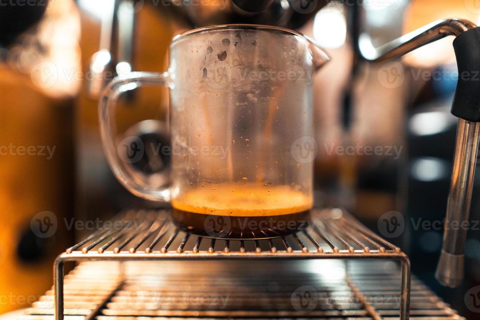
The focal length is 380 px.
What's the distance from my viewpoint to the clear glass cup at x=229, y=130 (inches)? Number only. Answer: 6.3
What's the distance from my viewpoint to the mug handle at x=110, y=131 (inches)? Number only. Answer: 7.6
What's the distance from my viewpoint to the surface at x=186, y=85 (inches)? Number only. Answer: 6.7
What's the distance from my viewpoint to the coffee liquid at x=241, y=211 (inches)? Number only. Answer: 6.2
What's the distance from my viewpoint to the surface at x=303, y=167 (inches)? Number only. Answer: 7.0
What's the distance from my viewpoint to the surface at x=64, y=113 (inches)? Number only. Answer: 10.3
